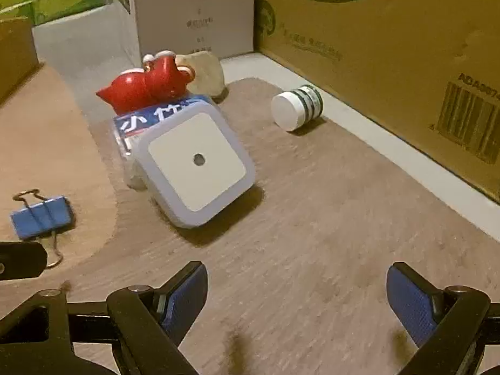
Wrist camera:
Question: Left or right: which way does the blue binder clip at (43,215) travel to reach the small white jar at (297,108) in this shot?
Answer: Right

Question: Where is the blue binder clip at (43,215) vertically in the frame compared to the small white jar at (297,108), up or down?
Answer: Down

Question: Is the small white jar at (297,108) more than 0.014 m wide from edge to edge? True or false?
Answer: True

